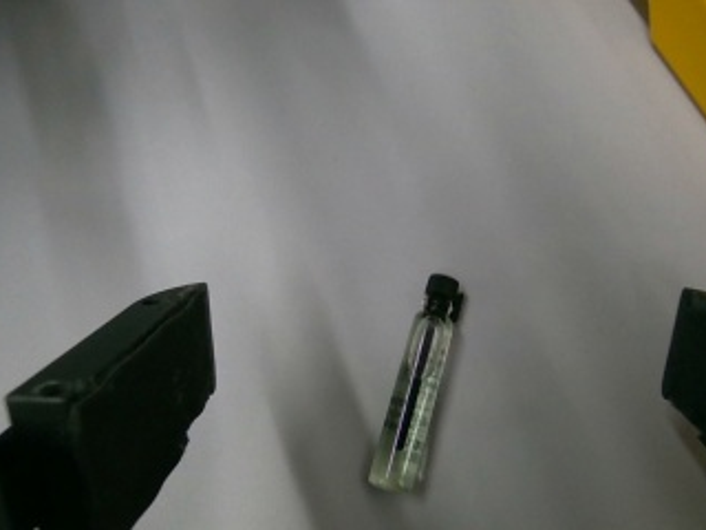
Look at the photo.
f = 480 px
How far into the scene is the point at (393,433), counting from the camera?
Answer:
That's 11.1cm.
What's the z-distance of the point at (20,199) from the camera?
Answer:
Looks like 15.2cm.
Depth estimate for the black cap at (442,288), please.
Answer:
Maybe 12.0cm.
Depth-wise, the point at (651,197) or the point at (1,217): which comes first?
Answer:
The point at (651,197) is closer.
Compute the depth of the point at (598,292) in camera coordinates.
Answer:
I'd estimate 12.2cm.
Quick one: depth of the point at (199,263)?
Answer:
Estimated at 13.8cm.
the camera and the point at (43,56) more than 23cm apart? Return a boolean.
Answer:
False
